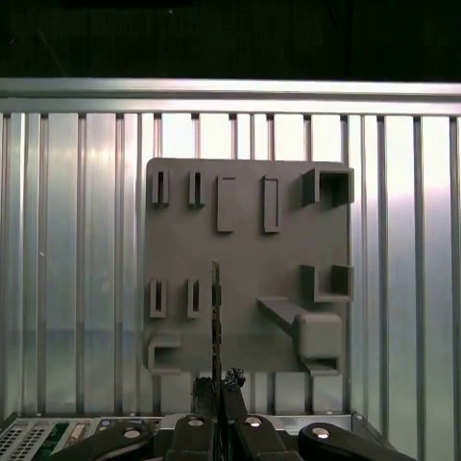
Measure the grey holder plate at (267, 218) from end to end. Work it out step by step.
True span: about 21.5 cm
Opposite edges: (247, 370), (250, 160)
Span in the image = sqrt((250 - 247)^2 + (370 - 160)^2) = 210 px
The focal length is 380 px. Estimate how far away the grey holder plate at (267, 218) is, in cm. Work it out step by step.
Distance = focal length * true span / span in the image = 380 * 21.5 / 210 = 38.9 cm
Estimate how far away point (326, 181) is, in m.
0.39
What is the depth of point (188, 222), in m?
0.39
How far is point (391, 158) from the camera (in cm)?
40.3
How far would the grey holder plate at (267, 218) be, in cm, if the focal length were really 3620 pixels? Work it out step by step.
Distance = focal length * true span / span in the image = 3620 * 21.5 / 210 = 370.6 cm
